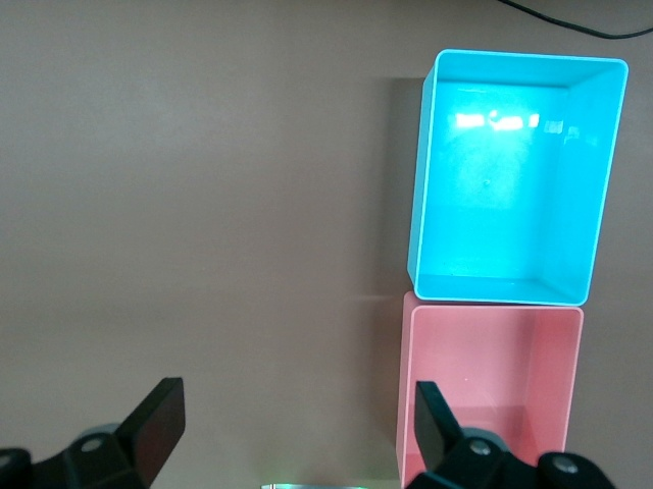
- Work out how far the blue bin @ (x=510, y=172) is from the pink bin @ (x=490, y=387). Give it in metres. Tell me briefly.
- ~0.362 m
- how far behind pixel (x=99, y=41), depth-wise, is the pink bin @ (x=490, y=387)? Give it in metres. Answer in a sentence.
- The pink bin @ (x=490, y=387) sits 0.103 m further back.
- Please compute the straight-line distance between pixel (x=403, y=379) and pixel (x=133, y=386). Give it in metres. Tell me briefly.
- Around 0.453 m.
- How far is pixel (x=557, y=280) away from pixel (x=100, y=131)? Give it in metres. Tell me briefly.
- Close to 0.731 m.
